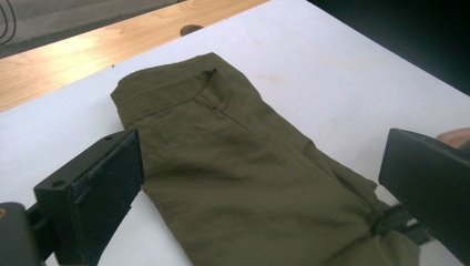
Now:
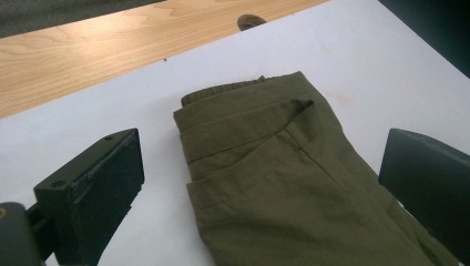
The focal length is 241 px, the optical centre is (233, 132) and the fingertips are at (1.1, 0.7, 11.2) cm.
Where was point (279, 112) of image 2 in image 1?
[194, 82]
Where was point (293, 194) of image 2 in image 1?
[213, 144]
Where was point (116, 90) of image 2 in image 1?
[71, 92]
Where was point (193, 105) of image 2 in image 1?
[121, 85]
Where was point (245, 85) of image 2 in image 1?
[164, 66]
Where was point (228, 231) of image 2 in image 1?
[161, 177]
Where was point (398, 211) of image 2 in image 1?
[315, 153]
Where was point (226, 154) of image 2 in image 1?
[151, 117]
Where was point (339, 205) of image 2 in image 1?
[256, 150]
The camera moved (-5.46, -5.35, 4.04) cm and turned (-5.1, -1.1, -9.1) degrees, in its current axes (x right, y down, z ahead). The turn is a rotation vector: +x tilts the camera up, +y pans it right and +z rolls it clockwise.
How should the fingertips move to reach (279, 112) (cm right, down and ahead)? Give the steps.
Match in image 1: (194, 82)
Lens distortion: small
Without the rotation = (194, 82) rotated by (5.1, 1.1, 9.1) degrees = (208, 54)
Shift in x = 208 - 279 = -71 px
Pixels from centre = 208 - 233 = -25 px
Depth = (focal length * move right - pixels from centre * move ahead) / shift = (241 * (-5.46) - (-25) * 4.04) / (-71) = (-1315.86 - (-101)) / (-71) = -1214.86 / (-71) = 17.1 cm
Right of the camera = (x - centre x) * depth / focal length = (279 - 233) * 17.1 / 241 = 3.3 cm
Down from the camera = (y - centre y) * depth / focal length = (112 - 132) * 17.1 / 241 = -1.4 cm
Offset = (right, down, depth) - fingertips = (3.3, -1.4, 17.1) - (1.1, 0.7, 11.2) = (2.2, -2.1, 5.9) cm
Between the fingers? no
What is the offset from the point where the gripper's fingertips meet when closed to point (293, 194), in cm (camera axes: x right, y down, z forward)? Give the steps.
Match in image 1: (213, 144)
Lens distortion: small
Without the rotation = (213, 144) rotated by (5.1, 1.1, 9.1) degrees = (218, 120)
Shift in x = 218 - 293 = -75 px
Pixels from centre = 218 - 233 = -15 px
Depth = (focal length * move right - pixels from centre * move ahead) / shift = (241 * (-5.46) - (-15) * 4.04) / (-75) = (-1315.86 - (-60.6)) / (-75) = -1255.26 / (-75) = 16.7 cm
Right of the camera = (x - centre x) * depth / focal length = (293 - 233) * 16.7 / 241 = 4.2 cm
Down from the camera = (y - centre y) * depth / focal length = (194 - 132) * 16.7 / 241 = 4.3 cm
Offset = (right, down, depth) - fingertips = (4.2, 4.3, 16.7) - (1.1, 0.7, 11.2) = (3.1, 3.6, 5.5) cm
Between the fingers? no
